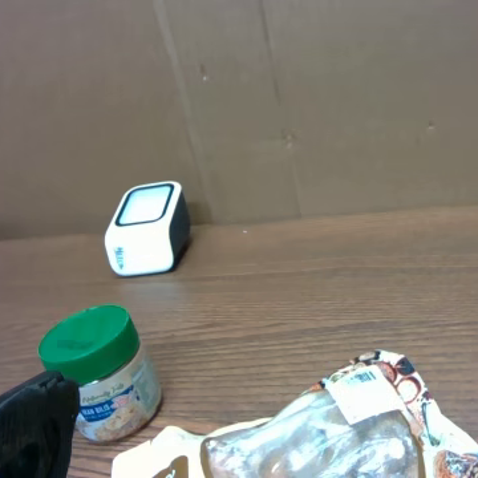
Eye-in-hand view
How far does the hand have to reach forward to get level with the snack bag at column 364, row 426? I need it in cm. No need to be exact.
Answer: 12
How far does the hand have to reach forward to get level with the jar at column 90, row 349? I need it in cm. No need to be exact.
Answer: 16
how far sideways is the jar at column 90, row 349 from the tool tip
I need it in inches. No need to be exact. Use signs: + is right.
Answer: -6
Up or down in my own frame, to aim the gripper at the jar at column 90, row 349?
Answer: down
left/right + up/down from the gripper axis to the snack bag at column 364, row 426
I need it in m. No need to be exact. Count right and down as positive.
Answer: 0.04, 0.14
